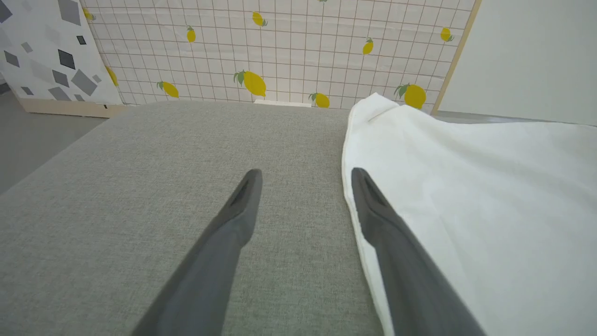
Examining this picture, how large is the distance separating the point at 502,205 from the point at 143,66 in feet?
3.548

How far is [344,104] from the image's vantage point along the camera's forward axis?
0.880 metres

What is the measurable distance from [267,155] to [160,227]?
121mm

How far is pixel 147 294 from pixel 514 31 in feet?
4.116

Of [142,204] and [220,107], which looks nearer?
[142,204]

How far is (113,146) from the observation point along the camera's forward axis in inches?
10.43

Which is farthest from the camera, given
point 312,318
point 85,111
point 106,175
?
point 85,111

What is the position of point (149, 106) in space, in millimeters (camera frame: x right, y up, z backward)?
(-231, 86, -354)

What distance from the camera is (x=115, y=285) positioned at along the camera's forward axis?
14.5 centimetres

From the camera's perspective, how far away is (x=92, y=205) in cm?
19.7

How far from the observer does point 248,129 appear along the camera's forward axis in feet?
0.990

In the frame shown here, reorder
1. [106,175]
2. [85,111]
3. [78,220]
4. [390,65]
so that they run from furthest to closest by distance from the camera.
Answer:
[85,111], [390,65], [106,175], [78,220]

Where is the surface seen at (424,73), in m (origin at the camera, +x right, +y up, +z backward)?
(0.436, 0.300, -0.781)

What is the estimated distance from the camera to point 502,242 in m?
0.170

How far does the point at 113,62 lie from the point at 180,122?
0.833 meters

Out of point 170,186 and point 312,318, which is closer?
point 312,318

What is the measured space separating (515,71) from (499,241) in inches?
44.21

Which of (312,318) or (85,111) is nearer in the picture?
(312,318)

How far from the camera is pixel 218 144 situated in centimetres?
27.0

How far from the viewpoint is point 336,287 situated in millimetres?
147

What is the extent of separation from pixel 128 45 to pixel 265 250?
0.992 meters

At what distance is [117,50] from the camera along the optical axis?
82.0 cm

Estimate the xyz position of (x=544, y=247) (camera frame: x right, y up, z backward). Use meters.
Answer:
(0.192, -0.067, -0.167)
